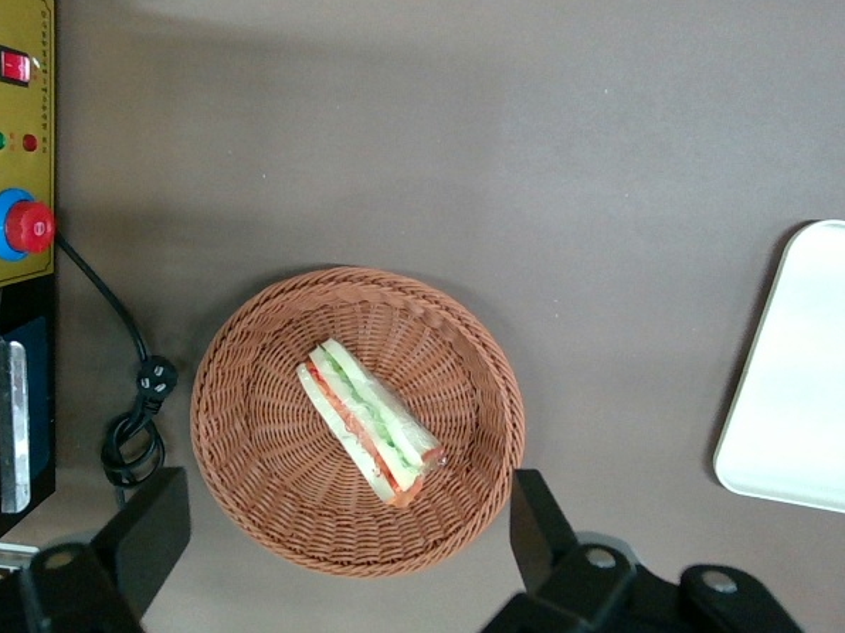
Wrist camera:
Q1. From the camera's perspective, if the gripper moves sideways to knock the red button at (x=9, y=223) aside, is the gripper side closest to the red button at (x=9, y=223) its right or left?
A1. Left.

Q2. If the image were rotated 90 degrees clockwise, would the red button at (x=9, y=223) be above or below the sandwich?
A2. Above.

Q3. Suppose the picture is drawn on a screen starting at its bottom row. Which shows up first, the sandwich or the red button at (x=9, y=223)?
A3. The sandwich.

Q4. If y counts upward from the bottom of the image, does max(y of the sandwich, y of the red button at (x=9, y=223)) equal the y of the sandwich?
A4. No.

